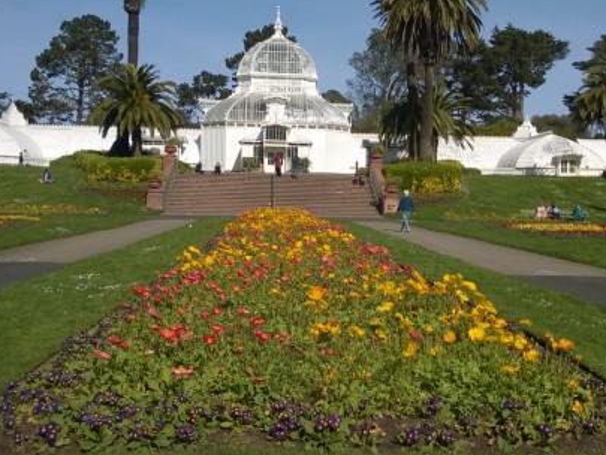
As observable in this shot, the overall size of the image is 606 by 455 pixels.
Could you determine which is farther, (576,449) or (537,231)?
(537,231)

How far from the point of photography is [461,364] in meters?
6.29

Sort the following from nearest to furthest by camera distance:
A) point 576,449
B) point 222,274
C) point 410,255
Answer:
point 576,449
point 222,274
point 410,255

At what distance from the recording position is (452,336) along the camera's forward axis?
6.44 meters

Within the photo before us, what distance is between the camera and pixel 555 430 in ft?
17.8

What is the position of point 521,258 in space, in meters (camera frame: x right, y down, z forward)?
(5.16, 0.73, 17.82)

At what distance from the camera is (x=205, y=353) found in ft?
21.9

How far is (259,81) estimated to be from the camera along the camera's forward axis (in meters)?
55.3

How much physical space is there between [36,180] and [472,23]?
985 inches

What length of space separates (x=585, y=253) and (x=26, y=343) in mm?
14219

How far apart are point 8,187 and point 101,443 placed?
3728 cm

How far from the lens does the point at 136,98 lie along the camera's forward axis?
41.3 meters

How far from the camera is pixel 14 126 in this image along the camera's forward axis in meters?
62.4

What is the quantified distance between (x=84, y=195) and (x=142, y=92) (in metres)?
7.29

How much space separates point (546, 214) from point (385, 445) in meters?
28.9

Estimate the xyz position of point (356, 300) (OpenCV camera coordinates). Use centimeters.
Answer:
(61, 81, 855)

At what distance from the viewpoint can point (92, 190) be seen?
3808 centimetres

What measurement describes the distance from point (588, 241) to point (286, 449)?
1872cm

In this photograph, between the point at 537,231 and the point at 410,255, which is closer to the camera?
the point at 410,255

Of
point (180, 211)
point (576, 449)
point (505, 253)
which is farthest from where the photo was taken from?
point (180, 211)

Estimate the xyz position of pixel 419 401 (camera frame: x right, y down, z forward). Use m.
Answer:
(0.89, 1.32, 5.82)

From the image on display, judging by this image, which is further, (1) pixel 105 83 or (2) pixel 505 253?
(1) pixel 105 83

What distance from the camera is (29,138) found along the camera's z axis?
6093cm
